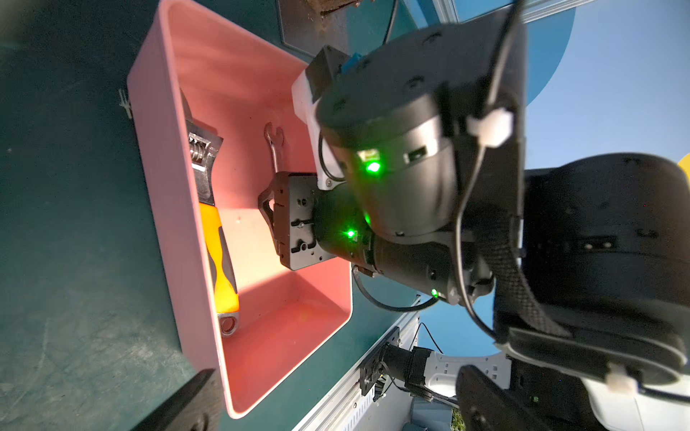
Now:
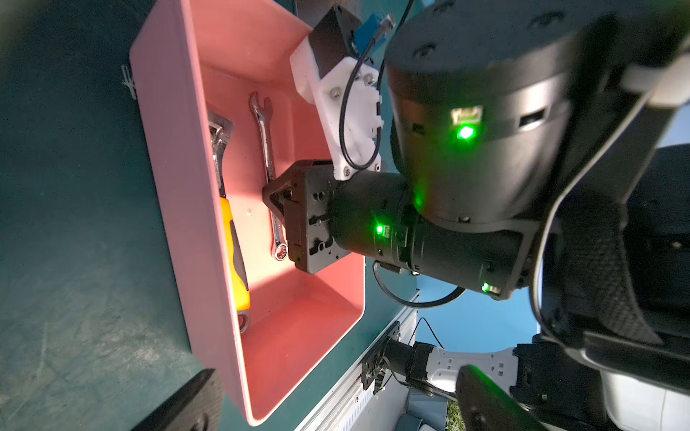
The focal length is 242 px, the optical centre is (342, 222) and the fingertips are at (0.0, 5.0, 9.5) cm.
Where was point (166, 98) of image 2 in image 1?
[156, 117]
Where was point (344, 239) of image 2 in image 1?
[325, 242]
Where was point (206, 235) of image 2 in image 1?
[189, 236]
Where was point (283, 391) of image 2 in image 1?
[267, 387]
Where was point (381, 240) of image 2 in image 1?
[351, 243]
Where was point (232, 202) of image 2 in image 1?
[221, 210]
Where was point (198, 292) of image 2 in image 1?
[186, 290]
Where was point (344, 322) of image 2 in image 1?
[332, 324]
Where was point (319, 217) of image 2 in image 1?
[302, 221]
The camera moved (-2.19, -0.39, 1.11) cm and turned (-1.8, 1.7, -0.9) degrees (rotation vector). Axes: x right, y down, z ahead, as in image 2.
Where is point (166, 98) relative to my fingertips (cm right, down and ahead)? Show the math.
Match in image 1: (156, 117)
Lens distortion: small
With the camera's turn undone = (156, 117) rotated by (1.8, -1.7, 0.9) degrees = (143, 102)
Shift in x = 143 - 166 = -23 px
Pixels from centre = 143 - 342 = -199 px
Depth = (focal length * move right - pixels from centre * move ahead) / shift = (242 * (-2.19) - (-199) * 1.11) / (-23) = (-529.98 - (-220.89)) / (-23) = -309.09 / (-23) = 13.4 cm
Right of the camera: about -9.8 cm
Down from the camera: about -6.5 cm
Offset = (right, down, depth) - fingertips = (-9.8, -6.5, 13.4) - (0.0, 5.0, 9.5) = (-9.8, -11.5, 3.9) cm
Is that point where the fingertips would close? no
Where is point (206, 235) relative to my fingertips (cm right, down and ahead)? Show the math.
Match in image 1: (189, 236)
Lens distortion: small
With the camera's turn undone = (189, 236) rotated by (1.8, -1.7, 0.9) degrees = (179, 226)
Shift in x = 179 - 206 = -27 px
Pixels from centre = 179 - 342 = -163 px
Depth = (focal length * move right - pixels from centre * move ahead) / shift = (242 * (-2.19) - (-163) * 1.11) / (-27) = (-529.98 - (-180.93)) / (-27) = -349.05 / (-27) = 12.9 cm
Right of the camera = (x - centre x) * depth / focal length = (206 - 342) * 12.9 / 242 = -7.2 cm
Down from the camera = (y - centre y) * depth / focal length = (235 - 222) * 12.9 / 242 = 0.7 cm
Offset = (right, down, depth) - fingertips = (-7.2, 0.7, 12.9) - (0.0, 5.0, 9.5) = (-7.2, -4.3, 3.4) cm
Is that point where the fingertips would close? no
